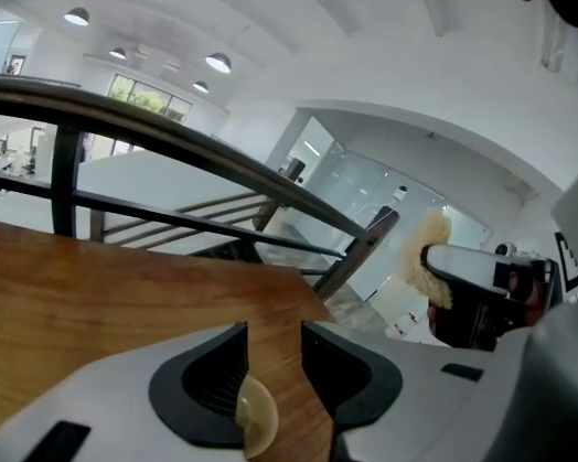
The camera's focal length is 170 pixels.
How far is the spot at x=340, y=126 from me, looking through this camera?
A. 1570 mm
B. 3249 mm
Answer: B.
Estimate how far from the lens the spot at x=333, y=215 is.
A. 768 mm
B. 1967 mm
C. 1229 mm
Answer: A.
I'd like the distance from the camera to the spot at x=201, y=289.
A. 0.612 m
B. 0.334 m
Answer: B.
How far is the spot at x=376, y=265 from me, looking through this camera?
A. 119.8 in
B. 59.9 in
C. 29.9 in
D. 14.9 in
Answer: A.
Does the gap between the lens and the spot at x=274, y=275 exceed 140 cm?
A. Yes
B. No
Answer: B.
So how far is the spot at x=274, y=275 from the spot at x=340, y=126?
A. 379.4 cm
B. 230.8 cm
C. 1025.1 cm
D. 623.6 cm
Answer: A.
